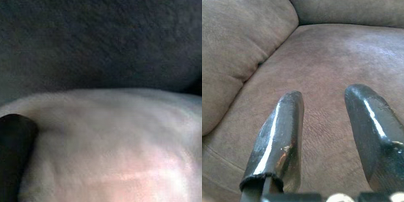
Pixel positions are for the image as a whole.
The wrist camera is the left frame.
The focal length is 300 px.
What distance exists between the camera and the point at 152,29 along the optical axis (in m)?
0.094

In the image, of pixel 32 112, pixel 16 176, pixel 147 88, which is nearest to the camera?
pixel 16 176

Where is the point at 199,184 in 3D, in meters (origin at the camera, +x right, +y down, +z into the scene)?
(0.031, 0.026, 0.091)

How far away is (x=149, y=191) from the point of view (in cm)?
8.1

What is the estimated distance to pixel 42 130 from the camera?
0.305 feet

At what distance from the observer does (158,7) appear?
0.274 feet

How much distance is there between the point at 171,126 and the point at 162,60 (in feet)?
0.093

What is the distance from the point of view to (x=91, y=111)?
0.096m

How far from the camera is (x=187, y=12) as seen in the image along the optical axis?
87mm

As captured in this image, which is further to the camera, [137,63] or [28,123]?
[137,63]

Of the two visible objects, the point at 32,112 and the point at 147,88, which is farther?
the point at 147,88

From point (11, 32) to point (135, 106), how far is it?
0.047 metres

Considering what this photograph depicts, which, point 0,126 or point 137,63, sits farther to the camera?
point 137,63

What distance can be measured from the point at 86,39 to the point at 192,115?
47 mm

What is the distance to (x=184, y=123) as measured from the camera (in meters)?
0.102

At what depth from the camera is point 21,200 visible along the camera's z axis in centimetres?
8.1

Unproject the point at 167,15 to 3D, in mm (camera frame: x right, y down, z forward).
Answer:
(20, -25, 88)

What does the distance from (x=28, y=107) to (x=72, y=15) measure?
0.037 metres

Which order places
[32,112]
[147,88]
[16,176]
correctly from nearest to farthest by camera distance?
[16,176] → [32,112] → [147,88]

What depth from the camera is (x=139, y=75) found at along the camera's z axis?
124mm

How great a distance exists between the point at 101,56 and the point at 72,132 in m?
0.033

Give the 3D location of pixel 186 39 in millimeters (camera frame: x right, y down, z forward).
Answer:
(30, -21, 102)
